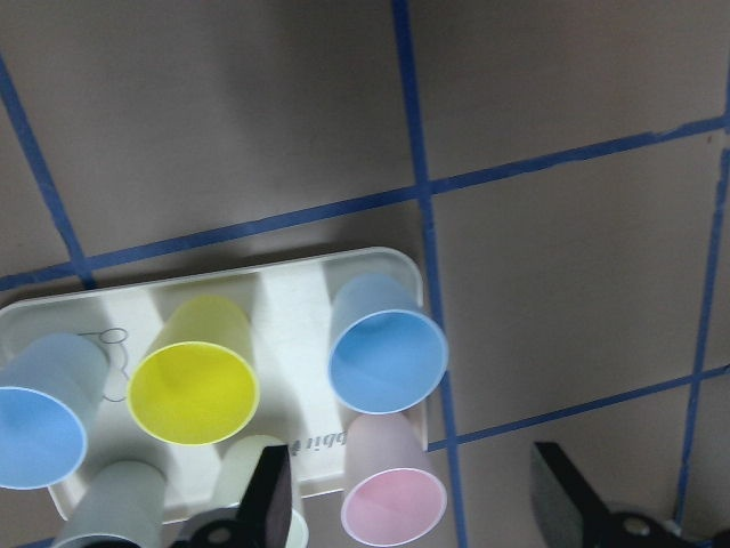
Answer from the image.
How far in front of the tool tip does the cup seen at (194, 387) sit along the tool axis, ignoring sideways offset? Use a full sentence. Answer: The along-axis distance from the fingertips to the cup seen at (194, 387) works out to 17.7 centimetres.
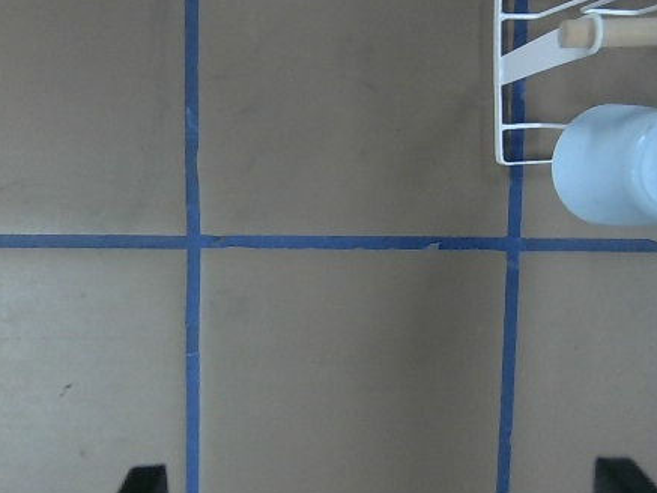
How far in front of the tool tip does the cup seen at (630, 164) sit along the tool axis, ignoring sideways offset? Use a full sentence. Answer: The along-axis distance from the fingertips to the cup seen at (630, 164) works out to 21.2 centimetres.
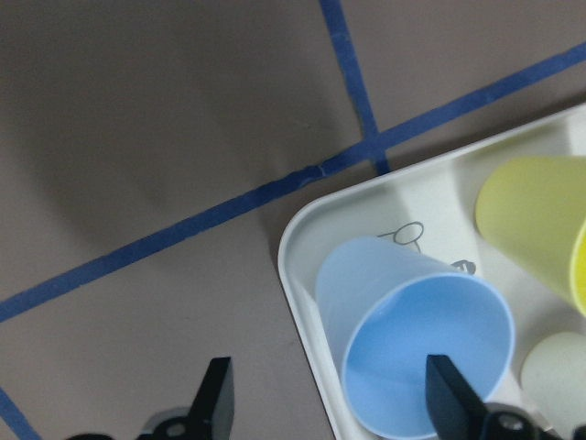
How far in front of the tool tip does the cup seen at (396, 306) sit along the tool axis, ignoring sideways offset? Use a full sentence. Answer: The along-axis distance from the fingertips to the cup seen at (396, 306) works out to 6.5 centimetres.
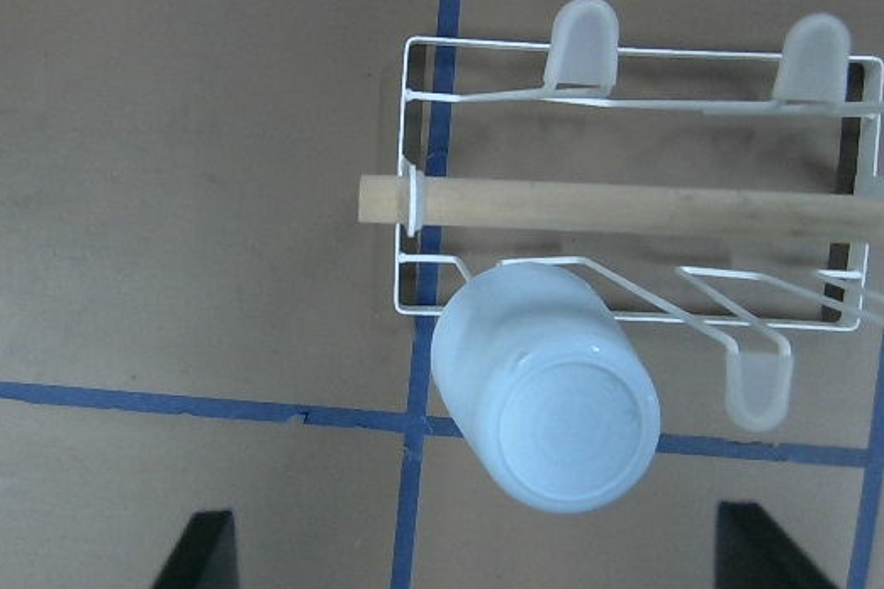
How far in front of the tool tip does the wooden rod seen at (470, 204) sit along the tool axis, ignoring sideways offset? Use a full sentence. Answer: The along-axis distance from the fingertips to the wooden rod seen at (470, 204) works out to 6.2 centimetres.
